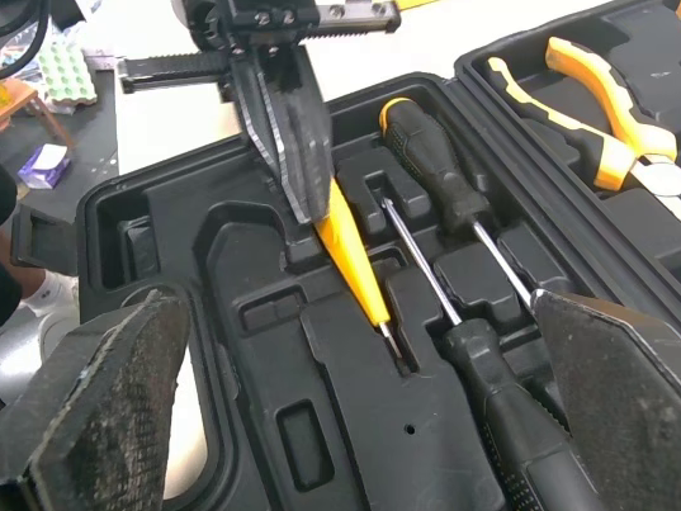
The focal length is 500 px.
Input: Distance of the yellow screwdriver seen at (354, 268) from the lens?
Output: 19.7 cm.
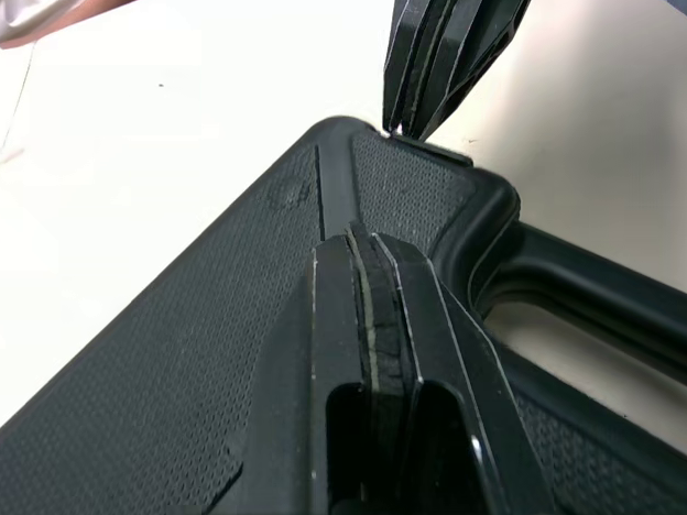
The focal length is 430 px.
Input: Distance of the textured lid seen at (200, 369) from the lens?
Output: 9.9 cm.
